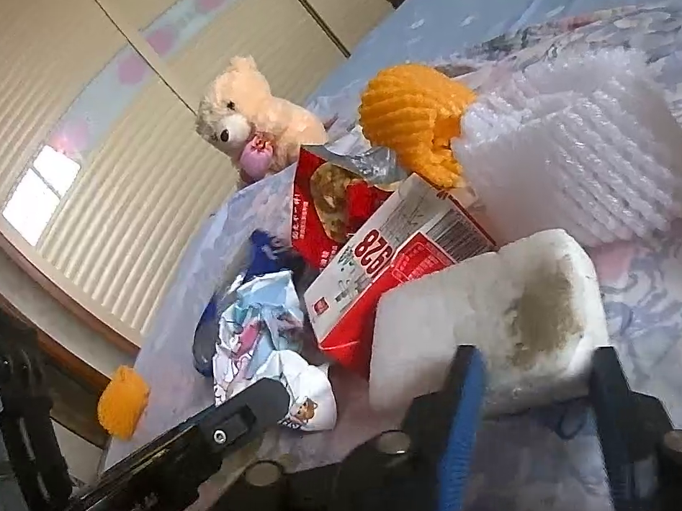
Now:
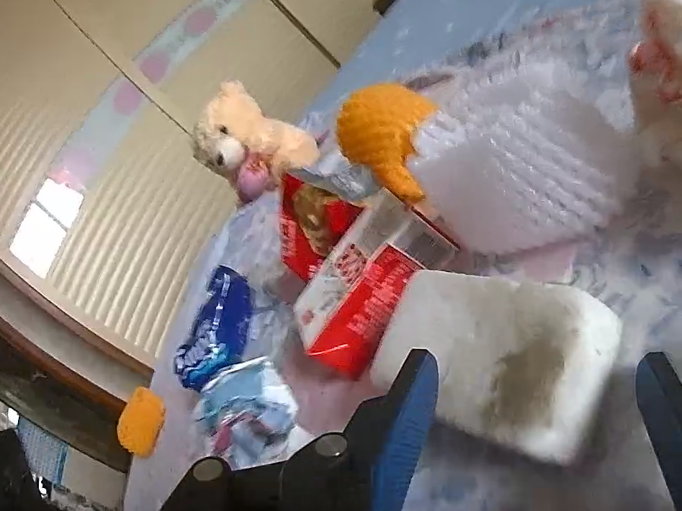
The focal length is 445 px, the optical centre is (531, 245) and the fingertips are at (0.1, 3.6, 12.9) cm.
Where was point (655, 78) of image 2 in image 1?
out of view
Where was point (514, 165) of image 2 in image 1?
[582, 155]
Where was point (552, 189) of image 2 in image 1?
[618, 186]
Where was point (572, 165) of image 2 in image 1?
[640, 162]
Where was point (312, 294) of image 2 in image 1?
[326, 283]
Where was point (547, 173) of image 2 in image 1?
[615, 167]
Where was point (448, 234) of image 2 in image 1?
[484, 227]
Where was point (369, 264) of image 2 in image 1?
[396, 253]
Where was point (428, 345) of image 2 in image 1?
[467, 341]
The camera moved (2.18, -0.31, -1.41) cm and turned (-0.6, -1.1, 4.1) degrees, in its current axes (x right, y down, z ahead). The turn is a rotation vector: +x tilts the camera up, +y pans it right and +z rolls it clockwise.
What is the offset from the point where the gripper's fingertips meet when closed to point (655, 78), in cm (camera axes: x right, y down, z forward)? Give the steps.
Match in image 1: out of view, so can't triangulate
Depth ≈ 13.2 cm
Right of the camera ≈ 4.0 cm
Down from the camera ≈ -5.4 cm
Offset = (right, down, depth) − fingertips = (4.0, -5.4, 13.2) − (0.1, 3.6, 12.9) = (3.9, -9.0, 0.3) cm
If I closed now, would that point be between the fingertips? no
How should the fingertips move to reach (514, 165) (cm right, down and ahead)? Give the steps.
Match in image 1: (582, 155)
Lens distortion: small
Without the rotation = (582, 155) rotated by (0.6, 1.1, -4.1) degrees = (584, 146)
Parallax in x = 584 − 514 = 70 px
Pixels from centre = 584 − 531 = 53 px
Depth = (focal length × move right − pixels from centre × move ahead) / parallax = (445 × 2.18 − 53 × (-1.41)) / 70 = (970.1 − (-74.73)) / 70 = 1044.83 / 70 = 14.9 cm
Right of the camera = (x − centre x) × depth / focal length = (514 − 531) × 14.9 / 445 = -0.6 cm
Down from the camera = (y − centre y) × depth / focal length = (165 − 245) × 14.9 / 445 = -2.7 cm
Offset = (right, down, depth) − fingertips = (-0.6, -2.7, 14.9) − (0.1, 3.6, 12.9) = (-0.7, -6.3, 2.0) cm
If I closed now, would that point be between the fingertips? no
